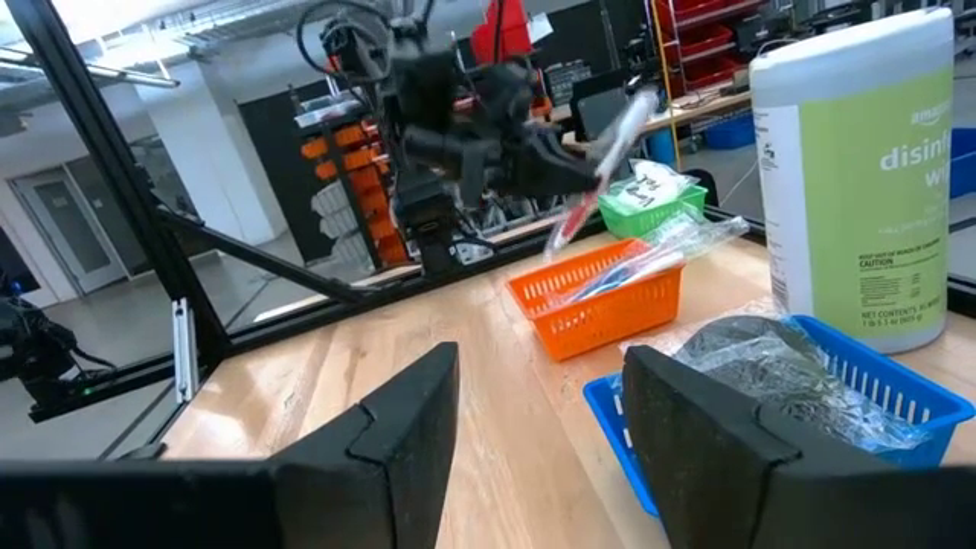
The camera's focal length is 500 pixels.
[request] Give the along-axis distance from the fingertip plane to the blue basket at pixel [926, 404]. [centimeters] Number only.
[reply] 10.0
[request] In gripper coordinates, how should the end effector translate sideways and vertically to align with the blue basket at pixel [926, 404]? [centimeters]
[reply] right: 19.5 and down: 8.1
